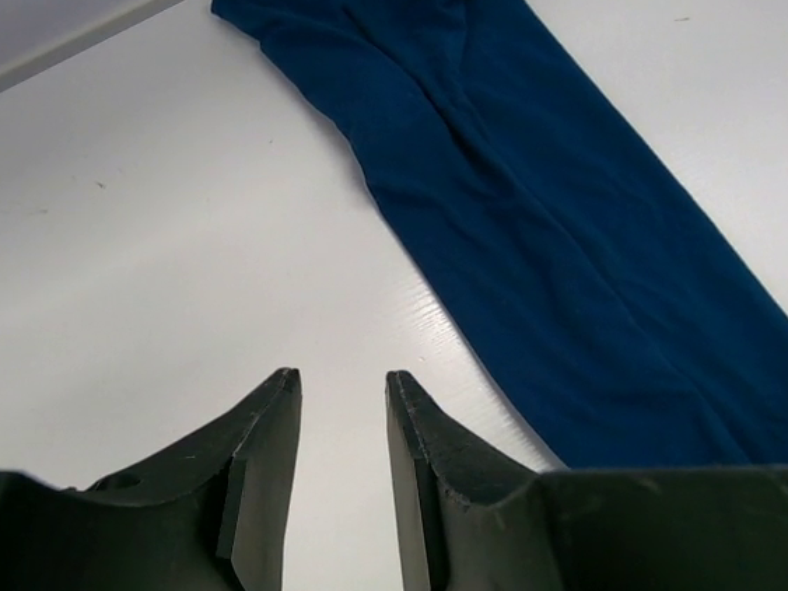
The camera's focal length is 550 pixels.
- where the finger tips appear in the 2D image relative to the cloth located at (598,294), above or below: below
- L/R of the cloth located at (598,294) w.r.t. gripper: right
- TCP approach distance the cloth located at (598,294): 14.9 centimeters
